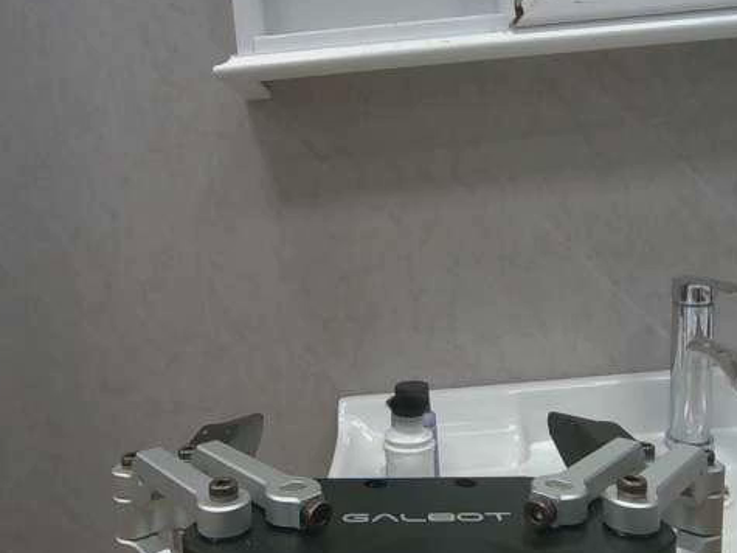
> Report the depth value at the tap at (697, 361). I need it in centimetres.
63.8 cm
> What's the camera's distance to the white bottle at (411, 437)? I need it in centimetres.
47.5 cm
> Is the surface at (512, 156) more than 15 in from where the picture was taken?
yes
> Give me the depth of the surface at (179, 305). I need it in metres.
0.746 m
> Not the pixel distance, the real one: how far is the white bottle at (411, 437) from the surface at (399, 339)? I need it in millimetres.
269 mm
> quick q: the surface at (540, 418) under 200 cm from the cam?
yes
